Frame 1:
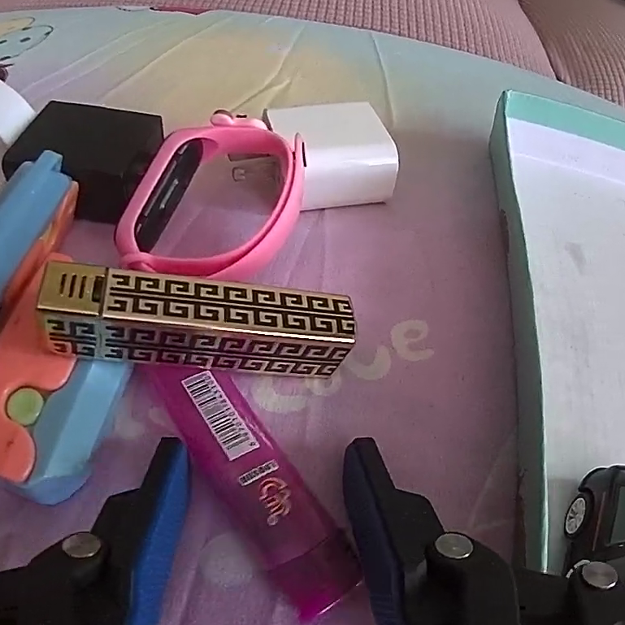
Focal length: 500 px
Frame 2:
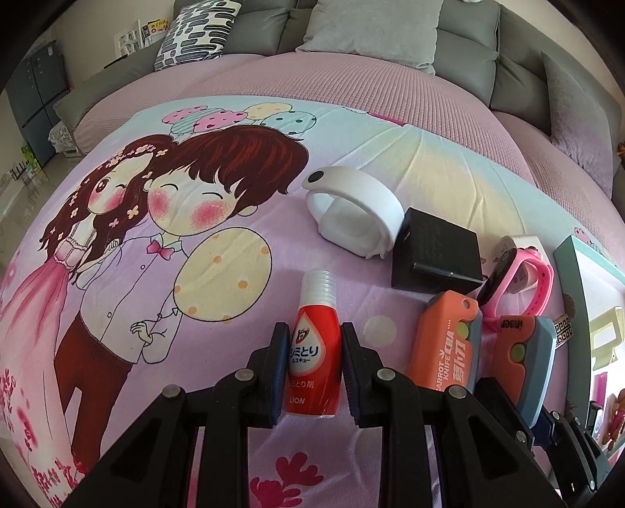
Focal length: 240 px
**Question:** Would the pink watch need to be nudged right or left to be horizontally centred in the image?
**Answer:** left

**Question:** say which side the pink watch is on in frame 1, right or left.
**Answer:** left

